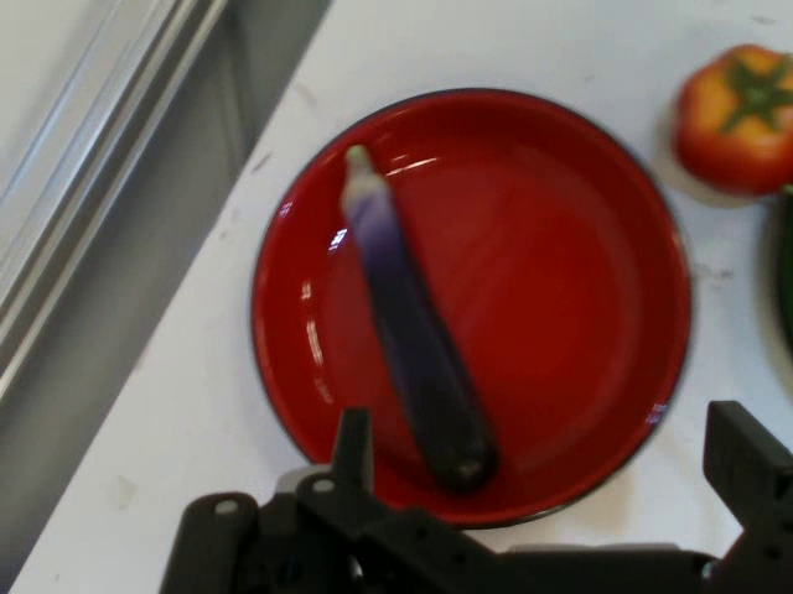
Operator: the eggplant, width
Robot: It measures about 3.5 centimeters.
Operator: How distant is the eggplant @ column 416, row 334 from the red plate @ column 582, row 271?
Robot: It's about 10.0 centimeters.
